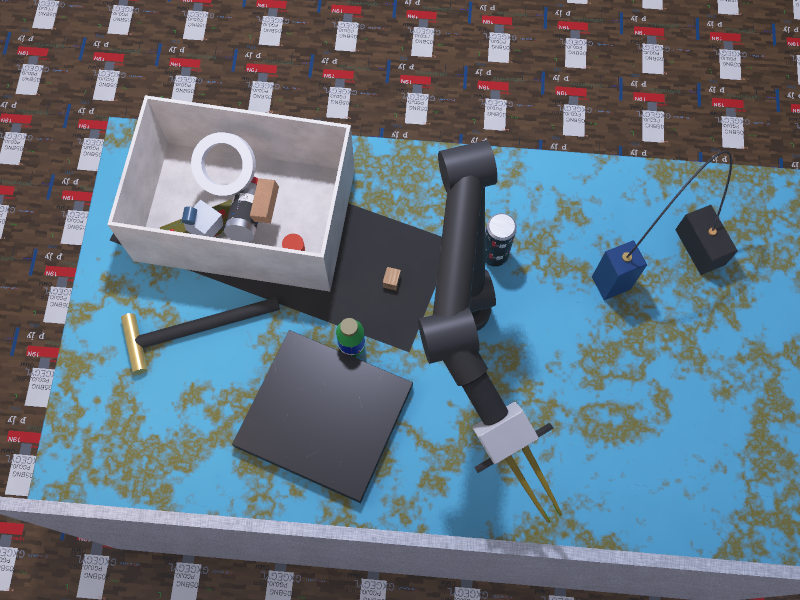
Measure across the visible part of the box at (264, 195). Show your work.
Real span ~ 7.8 cm
Edge pixels: (259, 221), (268, 180)
Span in the image = sqrt((268 - 259)**2 + (221 - 180)**2) = 42 px
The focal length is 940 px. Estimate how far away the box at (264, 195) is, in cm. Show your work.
Distance = focal length * real span / span in the image = 940 * 7.8 / 42 = 174.6 cm
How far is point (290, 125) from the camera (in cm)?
171.4
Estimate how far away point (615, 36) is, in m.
2.69
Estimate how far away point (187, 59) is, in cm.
265.9
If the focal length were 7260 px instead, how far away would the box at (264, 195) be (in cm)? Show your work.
Distance = focal length * real span / span in the image = 7260 * 7.8 / 42 = 1348.3 cm
